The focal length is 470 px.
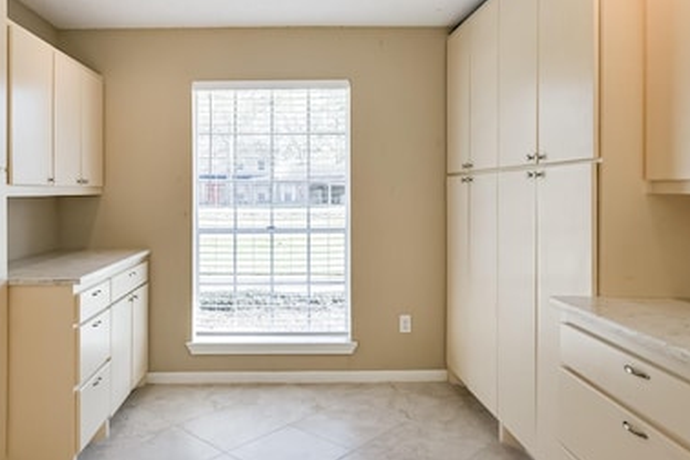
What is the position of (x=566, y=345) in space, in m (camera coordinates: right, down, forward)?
(0.77, 0.40, 1.83)

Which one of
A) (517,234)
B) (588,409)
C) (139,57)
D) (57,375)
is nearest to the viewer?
(588,409)

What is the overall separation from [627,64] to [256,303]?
257 cm

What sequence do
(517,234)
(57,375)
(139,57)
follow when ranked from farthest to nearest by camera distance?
(139,57), (517,234), (57,375)

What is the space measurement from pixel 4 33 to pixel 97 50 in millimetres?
1297

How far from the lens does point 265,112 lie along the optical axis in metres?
3.32

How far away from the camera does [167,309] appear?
3.26m

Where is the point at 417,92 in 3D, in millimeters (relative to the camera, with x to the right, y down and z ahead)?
(485, -992, 3389)

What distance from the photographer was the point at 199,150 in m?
3.29

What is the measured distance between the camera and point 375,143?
338 cm

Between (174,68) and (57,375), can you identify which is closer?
(57,375)

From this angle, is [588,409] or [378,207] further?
[378,207]

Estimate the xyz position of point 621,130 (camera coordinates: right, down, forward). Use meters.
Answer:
(1.00, -0.38, 1.87)

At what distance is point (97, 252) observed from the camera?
2.97 meters

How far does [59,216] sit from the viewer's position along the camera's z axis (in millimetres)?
3109

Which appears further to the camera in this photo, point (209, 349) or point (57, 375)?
point (209, 349)

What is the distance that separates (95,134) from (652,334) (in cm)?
312

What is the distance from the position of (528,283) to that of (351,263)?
4.40 feet

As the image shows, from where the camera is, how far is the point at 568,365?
5.99ft

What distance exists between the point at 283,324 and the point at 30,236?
1.79m

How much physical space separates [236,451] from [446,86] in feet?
8.78

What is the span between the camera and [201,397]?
3107mm

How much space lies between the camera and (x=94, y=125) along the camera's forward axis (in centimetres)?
296
